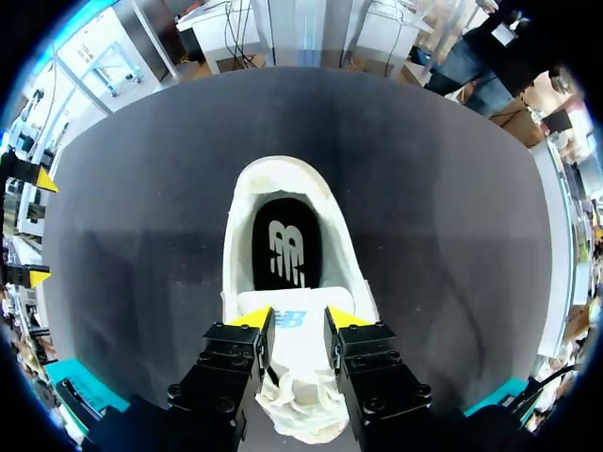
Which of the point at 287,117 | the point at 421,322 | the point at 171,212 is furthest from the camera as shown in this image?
the point at 287,117

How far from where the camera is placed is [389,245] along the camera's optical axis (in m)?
0.21

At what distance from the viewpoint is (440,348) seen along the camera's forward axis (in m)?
0.19

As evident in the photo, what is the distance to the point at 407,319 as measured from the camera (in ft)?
0.65

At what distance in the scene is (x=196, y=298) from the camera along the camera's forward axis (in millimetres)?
201

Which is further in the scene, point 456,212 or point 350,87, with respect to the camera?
point 350,87

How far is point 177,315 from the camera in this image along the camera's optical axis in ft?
0.65

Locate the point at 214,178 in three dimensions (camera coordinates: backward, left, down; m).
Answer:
(-0.225, 0.106, -0.064)

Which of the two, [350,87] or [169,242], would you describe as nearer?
[169,242]

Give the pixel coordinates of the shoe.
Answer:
(284, 173)

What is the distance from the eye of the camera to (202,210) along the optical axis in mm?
218

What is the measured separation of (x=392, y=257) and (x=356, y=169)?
4.39 inches

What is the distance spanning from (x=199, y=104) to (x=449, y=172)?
0.41 meters

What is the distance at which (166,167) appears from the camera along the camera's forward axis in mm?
229

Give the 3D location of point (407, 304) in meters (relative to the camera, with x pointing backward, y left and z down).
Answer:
(-0.200, -0.127, 0.088)

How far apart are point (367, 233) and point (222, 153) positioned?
204 mm

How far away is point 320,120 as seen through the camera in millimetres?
239

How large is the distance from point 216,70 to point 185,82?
2.930 feet
